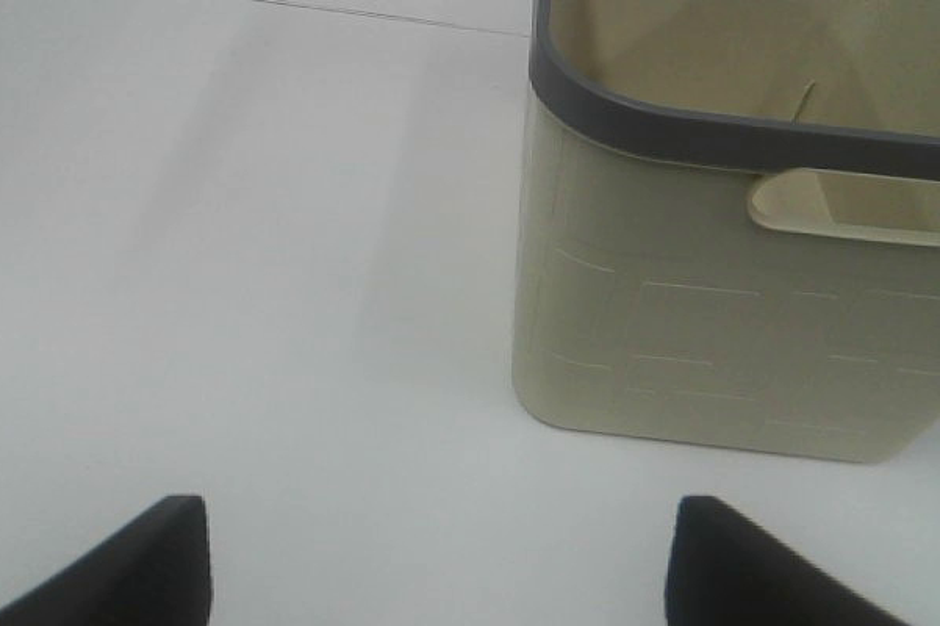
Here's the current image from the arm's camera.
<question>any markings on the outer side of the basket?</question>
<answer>Yes, it has short, thin, mostly horizontal lines scattered across it, a bit like a brick pattern.</answer>
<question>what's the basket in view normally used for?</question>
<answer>It's normally used for storing and carrying small items.</answer>
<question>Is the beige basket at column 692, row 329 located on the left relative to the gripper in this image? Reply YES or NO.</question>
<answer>NO.</answer>
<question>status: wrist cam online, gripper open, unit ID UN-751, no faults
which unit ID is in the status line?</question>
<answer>The unit ID is UN-751.</answer>
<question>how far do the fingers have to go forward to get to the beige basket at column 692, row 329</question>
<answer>21.8 cm.</answer>
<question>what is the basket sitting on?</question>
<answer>The basket is sitting on a plain white surface.</answer>
